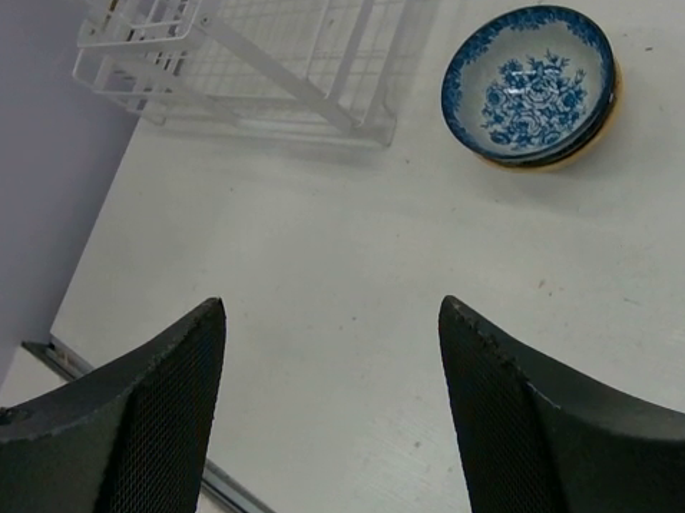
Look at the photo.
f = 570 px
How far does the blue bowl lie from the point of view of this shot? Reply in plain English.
The z-distance from the camera to the blue bowl is 43.8 centimeters.
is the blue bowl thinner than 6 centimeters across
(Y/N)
N
